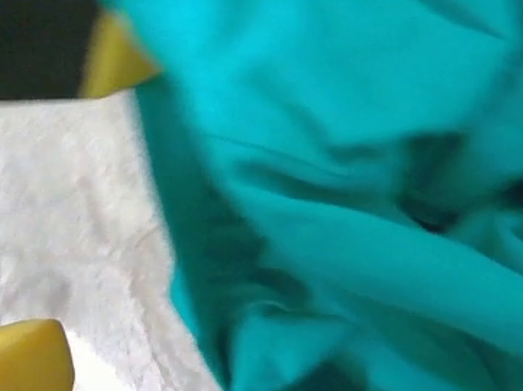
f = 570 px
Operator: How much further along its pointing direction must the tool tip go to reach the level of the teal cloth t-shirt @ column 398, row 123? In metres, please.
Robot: 0.053 meters
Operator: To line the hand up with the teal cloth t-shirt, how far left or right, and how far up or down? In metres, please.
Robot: Right: 0.012 meters, up: 0.016 meters
